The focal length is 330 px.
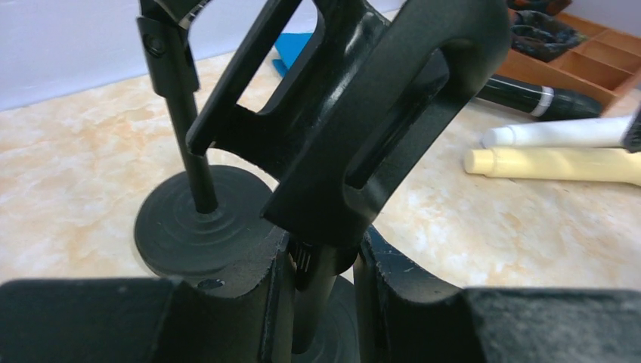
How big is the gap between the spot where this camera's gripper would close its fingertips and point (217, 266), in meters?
0.12

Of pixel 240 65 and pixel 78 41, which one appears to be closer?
pixel 240 65

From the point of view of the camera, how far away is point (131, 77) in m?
0.43

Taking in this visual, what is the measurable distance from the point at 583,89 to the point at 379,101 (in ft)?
1.58

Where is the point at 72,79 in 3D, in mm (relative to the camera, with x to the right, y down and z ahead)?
(-312, -126, 397)

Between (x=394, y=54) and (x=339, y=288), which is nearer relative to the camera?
(x=394, y=54)

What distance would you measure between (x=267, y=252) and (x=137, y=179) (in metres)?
0.25

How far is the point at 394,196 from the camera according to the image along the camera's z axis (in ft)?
1.02

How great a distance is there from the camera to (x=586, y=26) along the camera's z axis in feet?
1.89

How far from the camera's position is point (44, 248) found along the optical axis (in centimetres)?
24.3

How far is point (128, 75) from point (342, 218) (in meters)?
0.46

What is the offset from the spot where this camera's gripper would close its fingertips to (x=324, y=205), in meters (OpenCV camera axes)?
(0.000, -0.014, -0.070)

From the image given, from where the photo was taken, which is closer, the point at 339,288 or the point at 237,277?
the point at 237,277

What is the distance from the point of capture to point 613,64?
1.632 feet

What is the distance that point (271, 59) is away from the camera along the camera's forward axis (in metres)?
0.47

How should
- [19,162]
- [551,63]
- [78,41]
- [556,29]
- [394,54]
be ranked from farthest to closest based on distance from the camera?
1. [556,29]
2. [551,63]
3. [78,41]
4. [19,162]
5. [394,54]

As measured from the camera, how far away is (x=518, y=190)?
1.086 ft

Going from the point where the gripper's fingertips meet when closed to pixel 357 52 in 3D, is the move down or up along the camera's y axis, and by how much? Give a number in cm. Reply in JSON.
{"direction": "up", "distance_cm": 4.7}

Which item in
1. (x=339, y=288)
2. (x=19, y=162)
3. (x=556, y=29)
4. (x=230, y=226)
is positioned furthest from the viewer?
(x=556, y=29)

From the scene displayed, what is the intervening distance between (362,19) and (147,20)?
0.412 feet

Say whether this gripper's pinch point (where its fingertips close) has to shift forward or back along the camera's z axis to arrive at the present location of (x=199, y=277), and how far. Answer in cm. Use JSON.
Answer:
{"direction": "forward", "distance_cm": 7.9}

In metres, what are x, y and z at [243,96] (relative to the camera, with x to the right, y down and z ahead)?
(-0.102, -0.106, 0.405)

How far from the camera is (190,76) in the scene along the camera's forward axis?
17.2 centimetres

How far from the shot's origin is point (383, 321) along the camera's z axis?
70 mm

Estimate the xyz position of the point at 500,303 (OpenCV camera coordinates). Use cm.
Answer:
(1.8, 1.2, 3.3)

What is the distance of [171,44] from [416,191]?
0.795 ft
